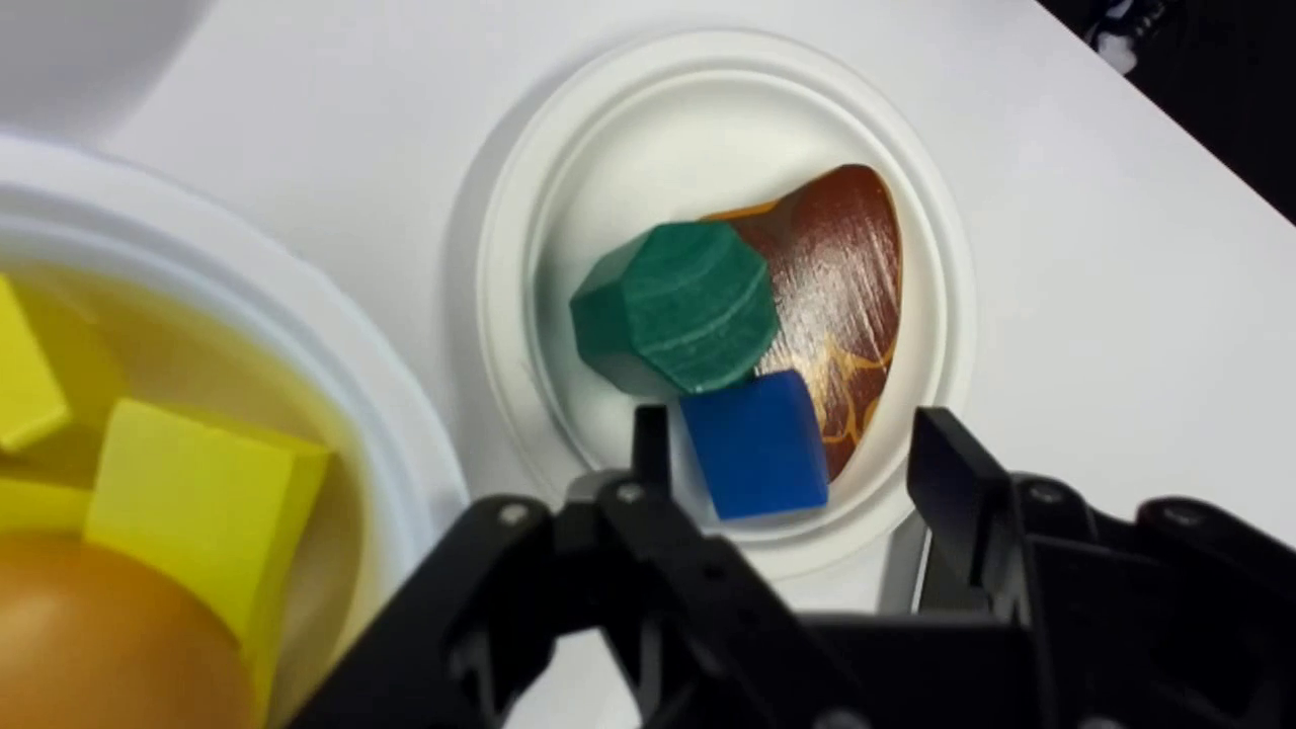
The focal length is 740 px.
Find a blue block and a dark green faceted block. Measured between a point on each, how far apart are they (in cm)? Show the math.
Blue block: pixel (758, 444), depth ~ 19.3 cm
Dark green faceted block: pixel (699, 308), depth ~ 16.8 cm
Difference in the image plane ~ 3.8 cm
Depth difference = 19.3 - 16.8 = 2.5 cm
Straight-line distance = sqrt(difference in the image plane**2 + depth difference**2) = sqrt(3.8**2 + 2.5**2) = 4.5 cm
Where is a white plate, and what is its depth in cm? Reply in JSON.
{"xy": [699, 133], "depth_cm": 20.6}
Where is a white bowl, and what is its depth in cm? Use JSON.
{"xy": [405, 404], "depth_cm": 12.5}
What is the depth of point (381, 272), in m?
0.177
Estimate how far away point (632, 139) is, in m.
0.198
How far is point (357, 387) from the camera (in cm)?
12.3
